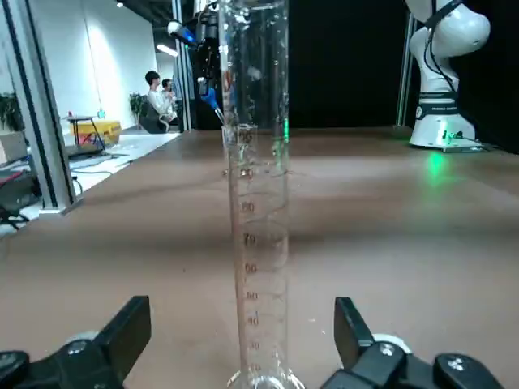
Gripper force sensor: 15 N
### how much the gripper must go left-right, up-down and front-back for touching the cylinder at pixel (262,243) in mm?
right: 9 mm; up: 29 mm; forward: 2 mm

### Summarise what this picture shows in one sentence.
A clear measuring vessel stands on a brown tabletop between two black gripper fingers, with a white robot arm and seated people in the background.

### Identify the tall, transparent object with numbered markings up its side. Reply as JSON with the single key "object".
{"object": "graduated cylinder"}

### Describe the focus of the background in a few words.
Slightly soft, but recognisable

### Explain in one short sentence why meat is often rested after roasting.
Resting helps the meat hold on to its juices when it is sliced.

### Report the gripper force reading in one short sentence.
The gripper force reading is 15 N.

